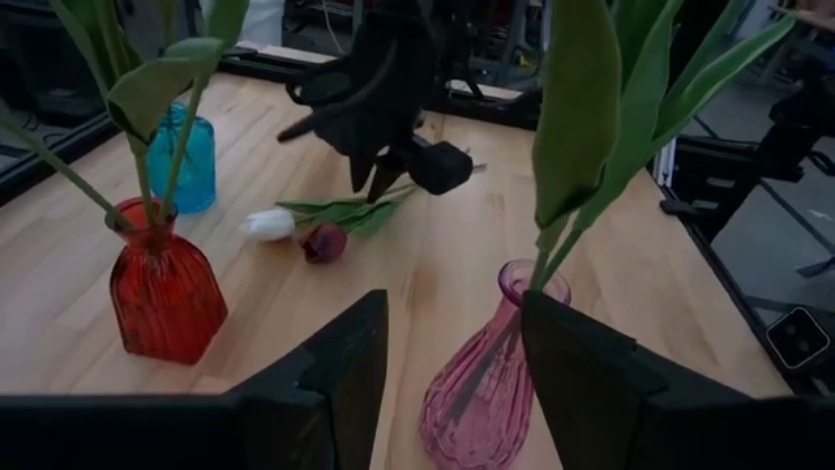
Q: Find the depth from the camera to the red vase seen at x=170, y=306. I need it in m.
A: approximately 0.277 m
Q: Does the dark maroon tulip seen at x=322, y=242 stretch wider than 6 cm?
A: no
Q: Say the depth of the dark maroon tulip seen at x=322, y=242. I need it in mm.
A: approximately 383 mm
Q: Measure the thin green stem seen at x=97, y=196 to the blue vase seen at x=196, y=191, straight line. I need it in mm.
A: approximately 194 mm
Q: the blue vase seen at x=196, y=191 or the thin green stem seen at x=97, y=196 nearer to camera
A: the thin green stem
